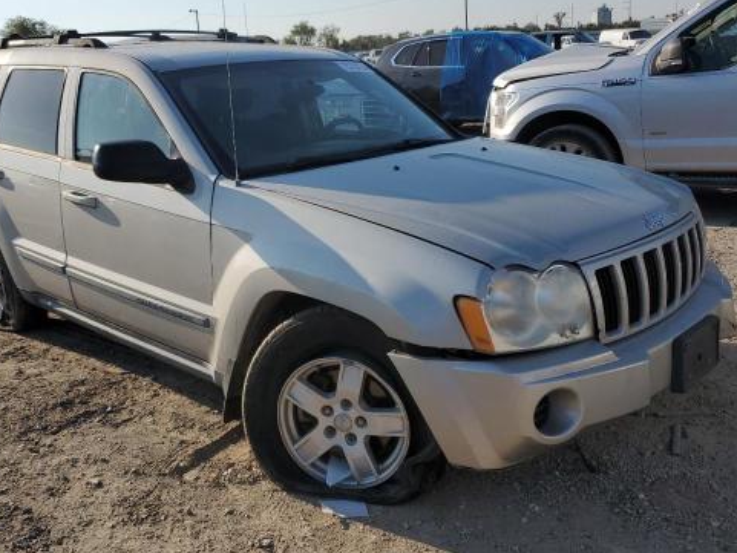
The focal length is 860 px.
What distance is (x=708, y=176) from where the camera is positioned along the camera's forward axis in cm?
720

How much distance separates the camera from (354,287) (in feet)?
9.50

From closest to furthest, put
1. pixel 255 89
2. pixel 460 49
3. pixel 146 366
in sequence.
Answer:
pixel 255 89, pixel 146 366, pixel 460 49

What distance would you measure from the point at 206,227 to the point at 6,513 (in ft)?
4.43

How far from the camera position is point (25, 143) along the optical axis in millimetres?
4552

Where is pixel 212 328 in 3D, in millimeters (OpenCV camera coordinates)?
(-638, 213, 3488)

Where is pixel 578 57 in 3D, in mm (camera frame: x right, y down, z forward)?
(1922, -2011, 7963)

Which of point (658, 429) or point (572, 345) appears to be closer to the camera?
point (572, 345)

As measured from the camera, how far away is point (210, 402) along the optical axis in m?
4.22

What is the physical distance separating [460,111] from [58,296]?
9.41m

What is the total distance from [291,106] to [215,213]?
2.72 ft

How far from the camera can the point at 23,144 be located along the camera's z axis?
4.56 meters

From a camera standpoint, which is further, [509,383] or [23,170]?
[23,170]

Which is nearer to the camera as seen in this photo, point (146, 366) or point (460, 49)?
point (146, 366)

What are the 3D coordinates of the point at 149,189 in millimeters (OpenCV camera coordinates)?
(-944, -376, 3656)

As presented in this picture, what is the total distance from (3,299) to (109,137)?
1.80 metres

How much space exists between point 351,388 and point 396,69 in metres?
11.1

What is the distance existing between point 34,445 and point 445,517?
1.93 metres

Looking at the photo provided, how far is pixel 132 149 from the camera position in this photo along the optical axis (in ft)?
10.8

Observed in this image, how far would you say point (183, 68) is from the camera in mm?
3862

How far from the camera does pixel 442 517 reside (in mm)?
3149

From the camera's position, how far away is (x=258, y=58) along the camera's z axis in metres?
4.15

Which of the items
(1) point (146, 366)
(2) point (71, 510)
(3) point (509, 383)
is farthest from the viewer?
(1) point (146, 366)
